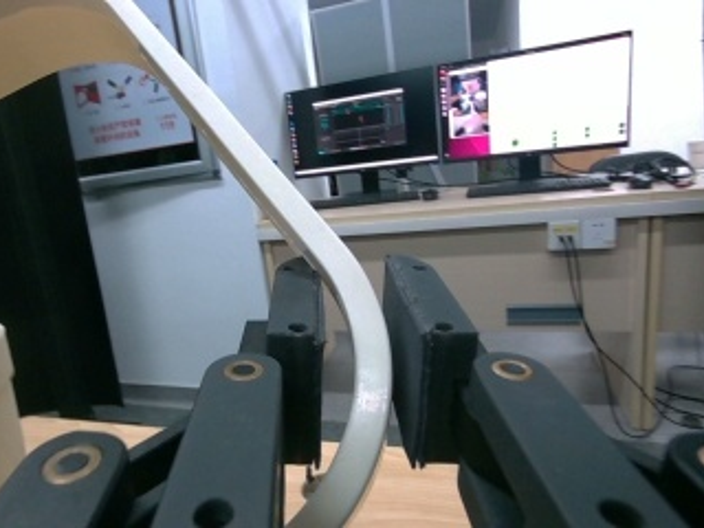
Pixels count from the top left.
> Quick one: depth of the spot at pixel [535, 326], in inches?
60.2 inches
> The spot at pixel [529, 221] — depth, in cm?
143.0 centimetres
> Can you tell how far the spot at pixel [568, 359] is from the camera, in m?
1.995 metres
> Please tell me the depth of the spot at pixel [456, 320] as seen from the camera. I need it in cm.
8.1 centimetres
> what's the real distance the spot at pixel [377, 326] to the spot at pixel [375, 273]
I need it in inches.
59.9 inches
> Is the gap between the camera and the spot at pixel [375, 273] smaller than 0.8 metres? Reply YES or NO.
NO
